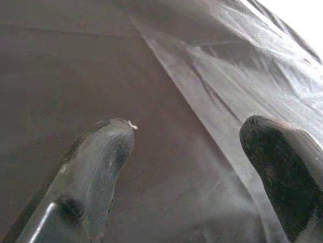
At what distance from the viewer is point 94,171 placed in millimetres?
65

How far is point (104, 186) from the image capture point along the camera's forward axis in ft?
0.239

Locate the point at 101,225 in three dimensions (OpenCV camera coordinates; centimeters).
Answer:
(-2.0, 3.4, 7.4)

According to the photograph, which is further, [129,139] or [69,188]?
[129,139]

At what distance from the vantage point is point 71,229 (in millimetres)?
60

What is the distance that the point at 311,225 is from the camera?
0.063m

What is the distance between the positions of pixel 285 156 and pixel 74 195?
6.4 centimetres

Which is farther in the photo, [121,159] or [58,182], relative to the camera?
[121,159]

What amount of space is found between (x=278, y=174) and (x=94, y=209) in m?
0.061

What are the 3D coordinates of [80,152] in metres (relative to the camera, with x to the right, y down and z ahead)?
(-0.024, 0.009, 0.068)

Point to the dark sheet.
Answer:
(74, 57)

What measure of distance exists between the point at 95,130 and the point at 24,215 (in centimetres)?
3.3

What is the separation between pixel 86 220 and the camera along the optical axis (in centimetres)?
6.4

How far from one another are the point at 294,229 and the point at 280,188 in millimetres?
13

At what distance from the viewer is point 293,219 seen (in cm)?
6.8

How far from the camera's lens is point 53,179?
6.0 centimetres

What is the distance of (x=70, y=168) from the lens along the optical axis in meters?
0.063
